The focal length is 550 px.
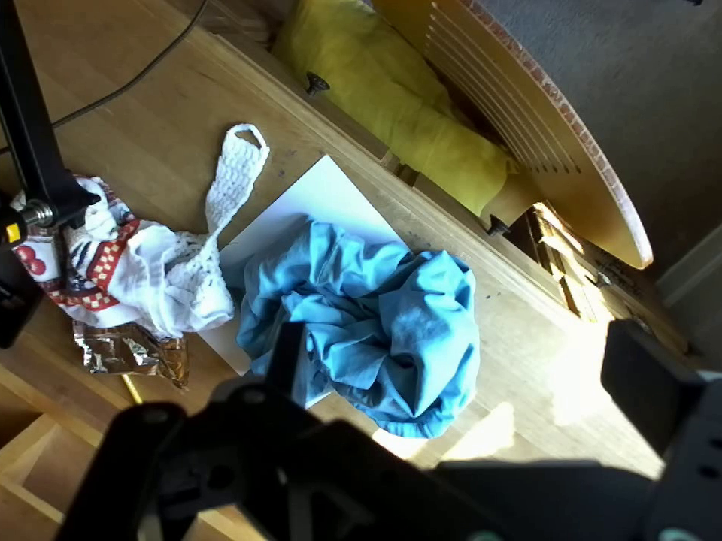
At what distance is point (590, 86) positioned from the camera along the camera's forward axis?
127.3 centimetres

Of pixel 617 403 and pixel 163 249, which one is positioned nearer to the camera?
pixel 617 403

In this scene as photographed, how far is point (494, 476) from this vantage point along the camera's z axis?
0.309 ft

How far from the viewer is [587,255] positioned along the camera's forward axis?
0.99 meters

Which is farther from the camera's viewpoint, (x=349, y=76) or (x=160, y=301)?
(x=349, y=76)

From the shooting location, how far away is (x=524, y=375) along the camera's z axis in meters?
0.62

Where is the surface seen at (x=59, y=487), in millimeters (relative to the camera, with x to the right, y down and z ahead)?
(-317, 229, 577)

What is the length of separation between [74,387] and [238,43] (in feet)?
1.62

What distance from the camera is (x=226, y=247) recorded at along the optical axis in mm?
626

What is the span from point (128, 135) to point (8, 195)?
0.555 feet

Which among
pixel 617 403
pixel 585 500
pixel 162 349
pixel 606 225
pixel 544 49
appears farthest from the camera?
pixel 544 49

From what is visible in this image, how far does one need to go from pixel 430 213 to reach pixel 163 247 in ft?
0.96

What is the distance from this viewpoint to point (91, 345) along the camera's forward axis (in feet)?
2.27

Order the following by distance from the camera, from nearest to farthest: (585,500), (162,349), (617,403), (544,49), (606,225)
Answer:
1. (585,500)
2. (617,403)
3. (606,225)
4. (162,349)
5. (544,49)

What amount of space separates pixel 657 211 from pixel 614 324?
1.35 metres

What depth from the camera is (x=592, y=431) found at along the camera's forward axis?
62.8 centimetres

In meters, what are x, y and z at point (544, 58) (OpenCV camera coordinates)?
(0.420, -0.486, 1.271)

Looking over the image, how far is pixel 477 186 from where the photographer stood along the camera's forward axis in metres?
0.80

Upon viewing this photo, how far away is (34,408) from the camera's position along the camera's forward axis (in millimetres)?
554

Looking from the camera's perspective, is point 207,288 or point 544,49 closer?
point 207,288

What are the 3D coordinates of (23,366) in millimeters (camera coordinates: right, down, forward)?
(-451, 128, 732)

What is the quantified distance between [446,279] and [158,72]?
361 millimetres

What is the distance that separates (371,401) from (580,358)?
238mm
